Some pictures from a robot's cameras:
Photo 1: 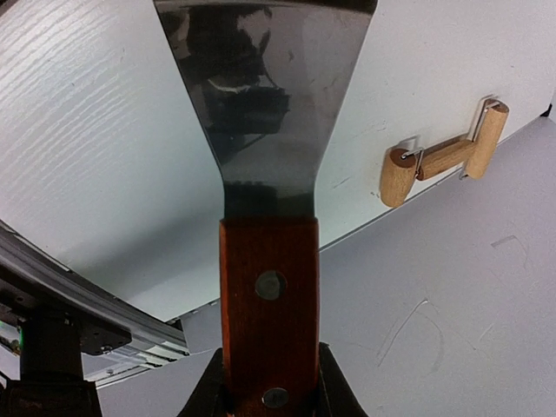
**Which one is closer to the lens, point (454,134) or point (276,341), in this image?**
Of point (454,134) and point (276,341), nearest the camera position is point (276,341).

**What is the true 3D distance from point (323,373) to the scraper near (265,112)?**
A string stretched from point (323,373) to the scraper near (265,112) would measure 72 millimeters.

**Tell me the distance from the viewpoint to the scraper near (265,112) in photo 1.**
The scraper near (265,112) in photo 1 lies at roughly 69 millimeters from the camera.

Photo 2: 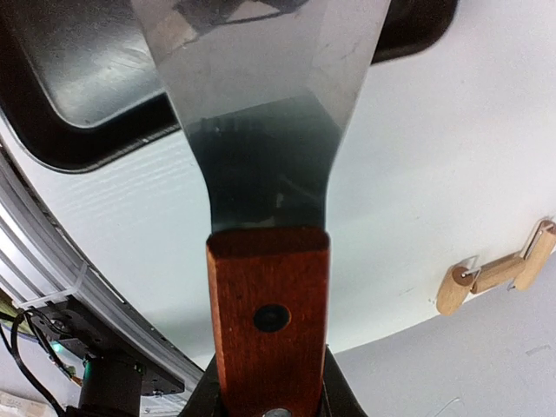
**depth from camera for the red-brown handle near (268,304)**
Along the camera's viewing axis, the red-brown handle near (268,304) is 60 millimeters out.

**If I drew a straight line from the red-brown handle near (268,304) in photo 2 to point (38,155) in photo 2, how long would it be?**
Straight-line distance, the red-brown handle near (268,304) in photo 2 to point (38,155) in photo 2: 154 millimeters.

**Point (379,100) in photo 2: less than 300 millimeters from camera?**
yes

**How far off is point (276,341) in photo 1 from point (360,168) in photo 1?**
distance from point (360,168) in photo 1 to point (276,341) in photo 1 is roughly 225 millimeters

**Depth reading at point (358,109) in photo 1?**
Along the camera's viewing axis, point (358,109) in photo 1 is 215 millimeters out.

